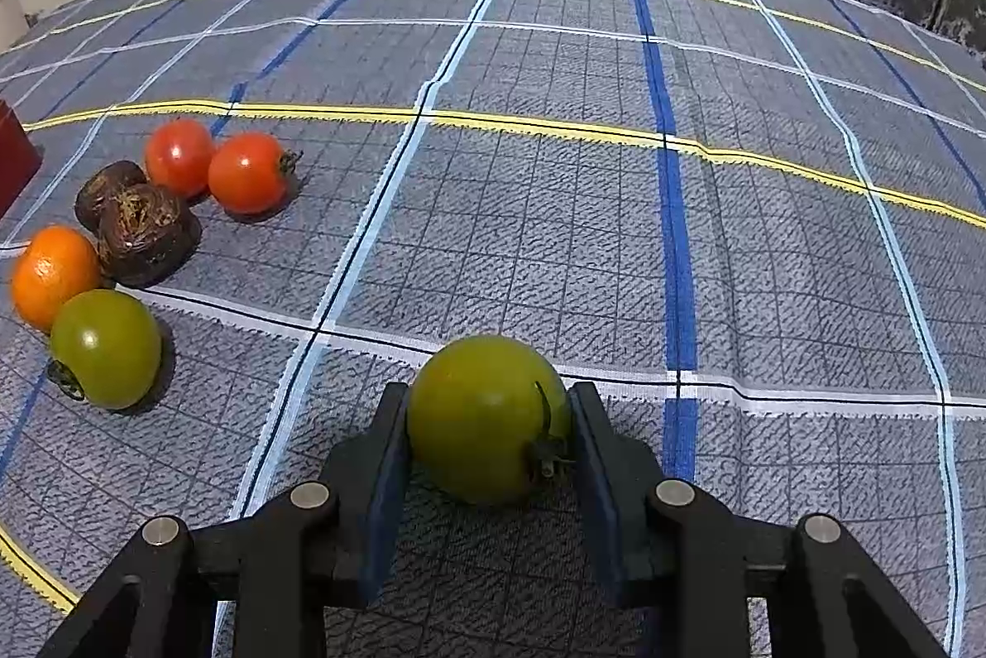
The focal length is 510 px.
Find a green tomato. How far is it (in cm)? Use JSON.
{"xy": [485, 419], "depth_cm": 9.3}
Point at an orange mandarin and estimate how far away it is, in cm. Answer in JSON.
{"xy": [53, 276], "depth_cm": 12.6}
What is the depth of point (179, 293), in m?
0.154
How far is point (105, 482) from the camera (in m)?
0.109
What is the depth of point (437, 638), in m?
0.091
